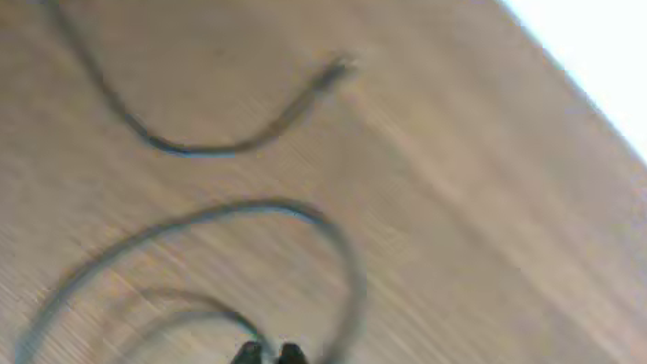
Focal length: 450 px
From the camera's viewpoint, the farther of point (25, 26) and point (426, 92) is point (426, 92).
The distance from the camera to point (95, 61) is twenty-four centimetres.
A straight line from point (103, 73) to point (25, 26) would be five centimetres long.
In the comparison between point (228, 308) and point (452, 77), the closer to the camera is point (228, 308).
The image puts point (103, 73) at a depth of twenty-four centimetres.
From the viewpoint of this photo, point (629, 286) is thirty-seven centimetres away.
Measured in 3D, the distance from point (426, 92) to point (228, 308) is nineteen centimetres.
